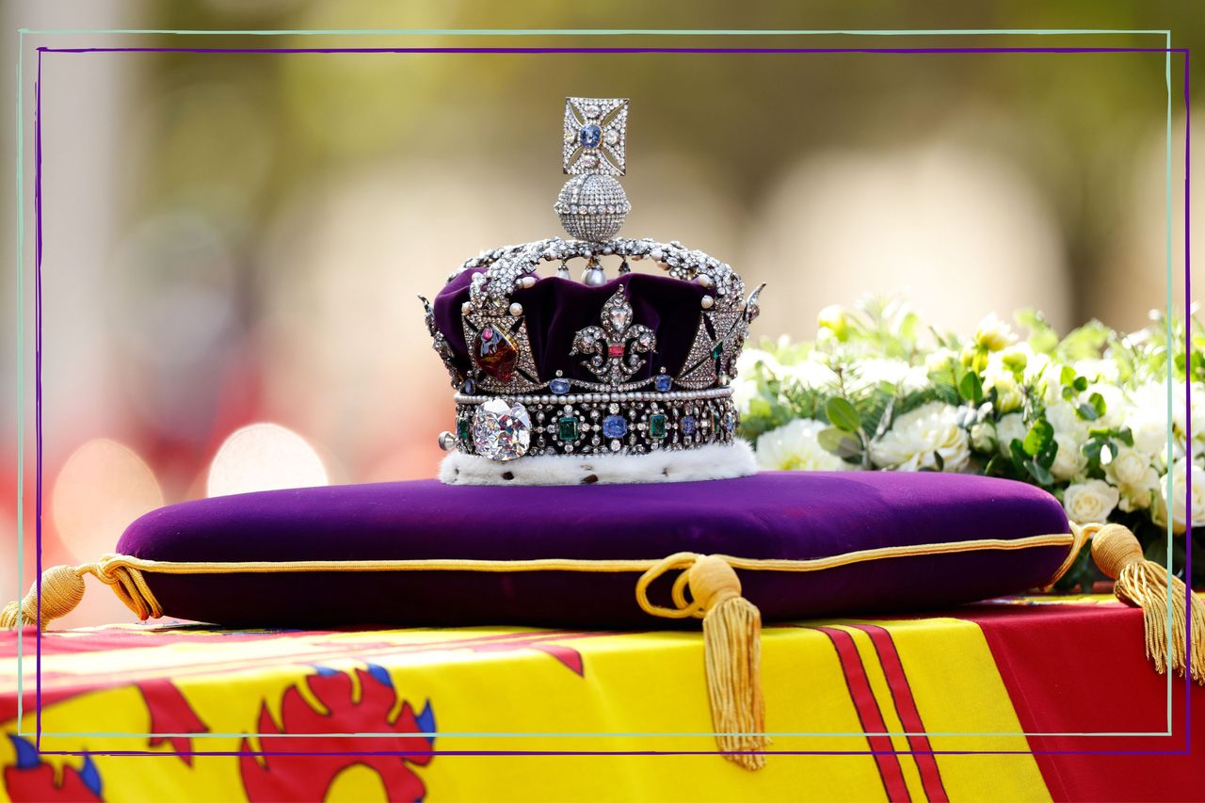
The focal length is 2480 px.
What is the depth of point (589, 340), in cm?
203.2
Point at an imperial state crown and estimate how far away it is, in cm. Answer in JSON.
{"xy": [593, 336], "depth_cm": 203.2}
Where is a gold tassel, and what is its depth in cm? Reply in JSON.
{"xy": [731, 660], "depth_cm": 176.2}
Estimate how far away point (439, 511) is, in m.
1.90
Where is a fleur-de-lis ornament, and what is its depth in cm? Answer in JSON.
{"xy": [615, 343], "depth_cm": 203.6}
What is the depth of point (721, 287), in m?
2.10
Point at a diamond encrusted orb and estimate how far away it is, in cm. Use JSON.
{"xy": [592, 207], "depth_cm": 211.7}
